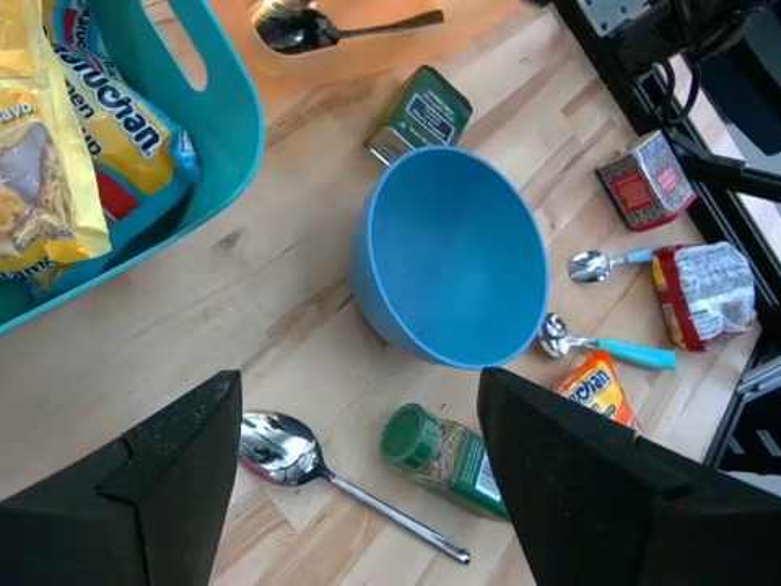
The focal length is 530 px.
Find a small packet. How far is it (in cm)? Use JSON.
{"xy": [703, 274], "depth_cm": 52.5}
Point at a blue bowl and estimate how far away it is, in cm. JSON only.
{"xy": [449, 277], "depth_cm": 40.9}
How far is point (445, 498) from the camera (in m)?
0.37
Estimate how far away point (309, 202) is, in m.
0.38
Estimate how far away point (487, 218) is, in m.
0.39
